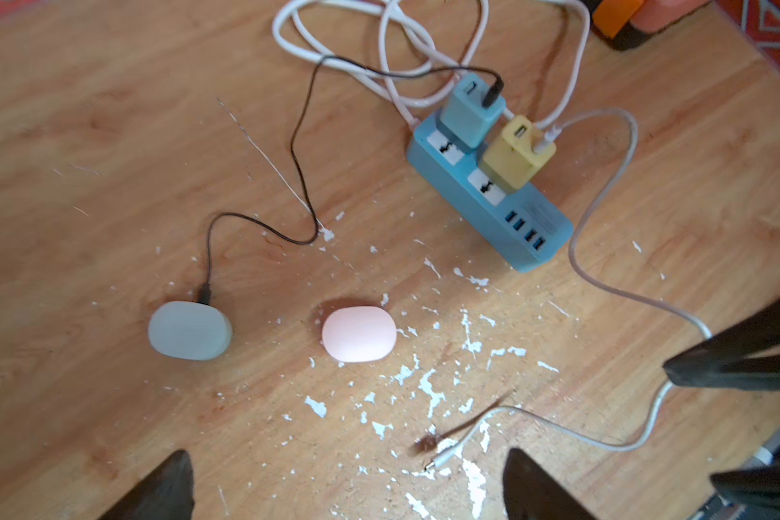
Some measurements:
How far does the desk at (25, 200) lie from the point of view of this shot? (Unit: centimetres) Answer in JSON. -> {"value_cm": 29}
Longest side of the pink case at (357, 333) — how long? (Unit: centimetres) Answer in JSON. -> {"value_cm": 6}
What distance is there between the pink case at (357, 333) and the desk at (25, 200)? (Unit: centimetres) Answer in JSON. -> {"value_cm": 32}
